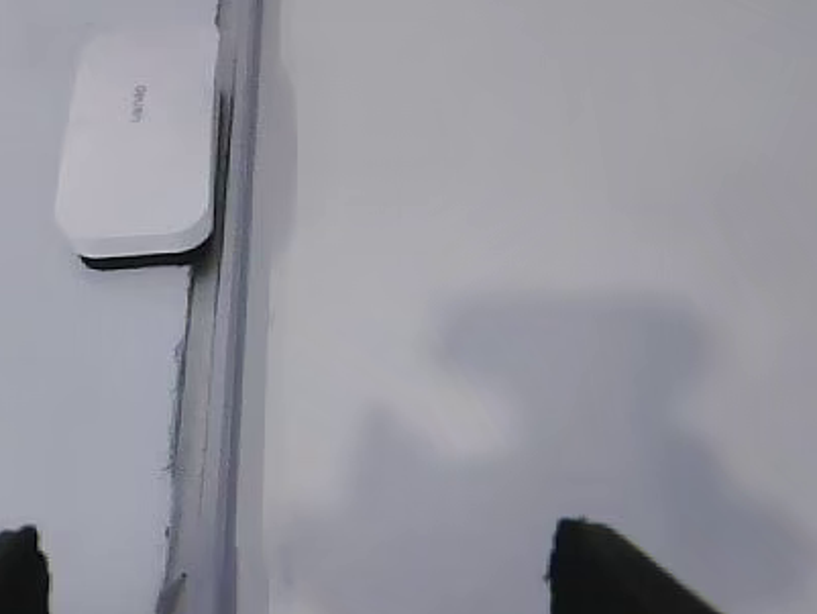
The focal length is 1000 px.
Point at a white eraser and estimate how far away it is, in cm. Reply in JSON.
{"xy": [137, 190], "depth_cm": 39.2}
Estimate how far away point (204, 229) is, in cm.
38.9
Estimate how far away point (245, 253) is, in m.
0.418
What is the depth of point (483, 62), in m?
0.481
